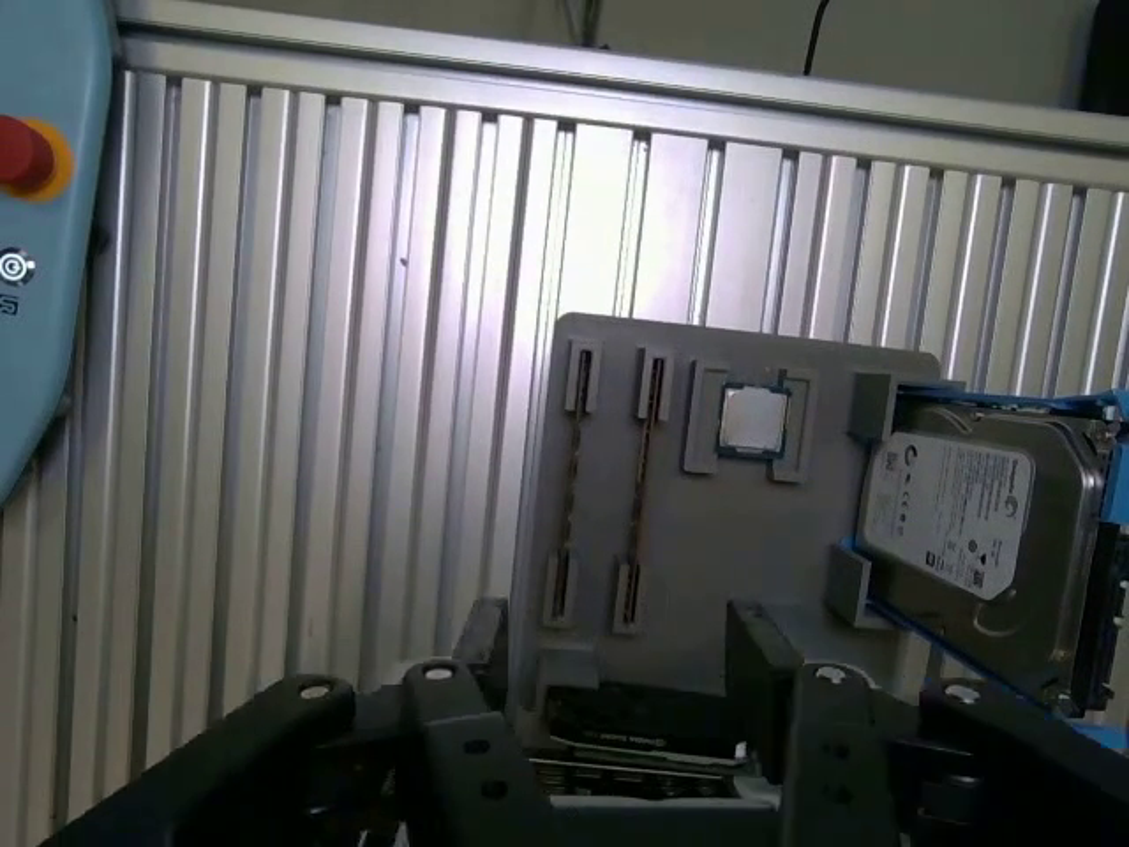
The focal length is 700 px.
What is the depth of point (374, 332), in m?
0.360
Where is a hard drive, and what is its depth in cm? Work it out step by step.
Pixel: (997, 556)
Edges: (975, 666), (1012, 407)
Apparent size = sqrt((1012 - 975)^2 + (666 - 407)^2) = 262 px
Physical size: about 10.1 cm
Depth = focal length * physical size / apparent size = 700 * 10.1 / 262 = 27.0 cm
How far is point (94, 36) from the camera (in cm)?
31.3
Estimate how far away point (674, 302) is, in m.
0.363
